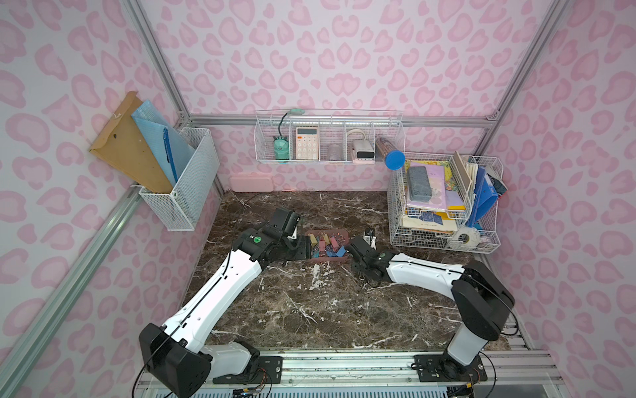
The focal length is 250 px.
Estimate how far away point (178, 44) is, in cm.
78.5
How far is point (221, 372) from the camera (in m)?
0.55
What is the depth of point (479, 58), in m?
0.82
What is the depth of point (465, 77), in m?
0.87
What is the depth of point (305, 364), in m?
0.78
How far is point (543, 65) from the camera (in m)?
0.78
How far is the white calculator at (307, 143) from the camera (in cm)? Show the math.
Actual size ≈ 12.9 cm
Edge pixels: (307, 126), (307, 160)
Apparent size = 160 - 126 = 34 px
Distance = focal length · actual size / apparent size = 250 · 12.9 / 34 = 94.9 cm
